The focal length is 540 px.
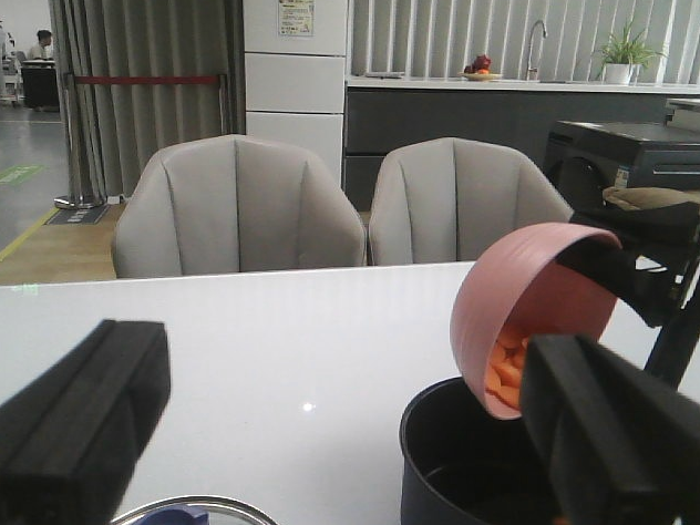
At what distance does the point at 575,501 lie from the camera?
0.084 metres

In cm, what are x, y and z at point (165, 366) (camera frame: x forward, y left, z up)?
(9.7, 3.2, -1.8)

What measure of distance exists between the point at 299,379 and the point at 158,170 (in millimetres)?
674

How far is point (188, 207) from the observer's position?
3.714ft

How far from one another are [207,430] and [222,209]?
0.704 meters

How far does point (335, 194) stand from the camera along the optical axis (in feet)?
3.798

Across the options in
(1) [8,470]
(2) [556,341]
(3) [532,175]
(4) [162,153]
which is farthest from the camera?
(3) [532,175]

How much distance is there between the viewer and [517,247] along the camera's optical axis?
32.6cm

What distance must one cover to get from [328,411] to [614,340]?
40.8 cm

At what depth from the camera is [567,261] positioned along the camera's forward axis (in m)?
0.367

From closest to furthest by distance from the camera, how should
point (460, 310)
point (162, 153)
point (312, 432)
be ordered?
point (460, 310)
point (312, 432)
point (162, 153)

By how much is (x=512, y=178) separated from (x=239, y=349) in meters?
0.834

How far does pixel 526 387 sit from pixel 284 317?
0.671 m

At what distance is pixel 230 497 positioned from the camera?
45.8 centimetres

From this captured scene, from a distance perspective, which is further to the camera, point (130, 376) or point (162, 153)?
point (162, 153)

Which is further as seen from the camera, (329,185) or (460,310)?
(329,185)

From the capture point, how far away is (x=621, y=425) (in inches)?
3.16

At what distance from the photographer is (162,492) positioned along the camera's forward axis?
0.464m

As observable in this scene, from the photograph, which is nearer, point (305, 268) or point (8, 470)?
point (8, 470)

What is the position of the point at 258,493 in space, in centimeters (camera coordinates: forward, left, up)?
(46.3, 7.6, -19.1)

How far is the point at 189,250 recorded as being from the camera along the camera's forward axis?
114.1 centimetres

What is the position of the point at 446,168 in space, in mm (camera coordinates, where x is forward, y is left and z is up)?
(1278, -230, 222)

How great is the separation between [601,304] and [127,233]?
2.875 ft
